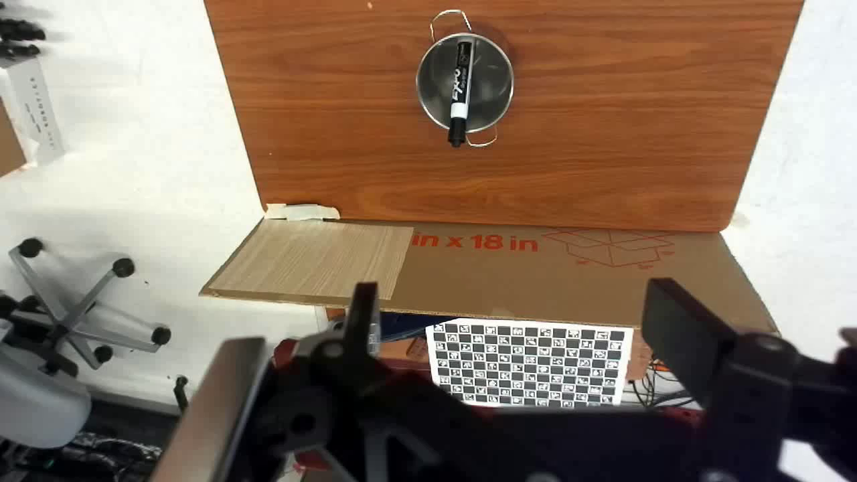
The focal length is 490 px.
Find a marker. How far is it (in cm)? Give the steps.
Pixel: (465, 44)
Edges: (456, 147), (465, 37)
Span in pixels = √((465 - 456)² + (147 - 37)²) = 110 px
Actual span ≈ 10.8 cm
Depth = focal length × actual span / span in pixels = 490 × 10.8 / 110 = 48.1 cm
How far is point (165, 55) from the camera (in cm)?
143.9
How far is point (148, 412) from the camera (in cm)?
258.6
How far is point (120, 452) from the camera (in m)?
2.48
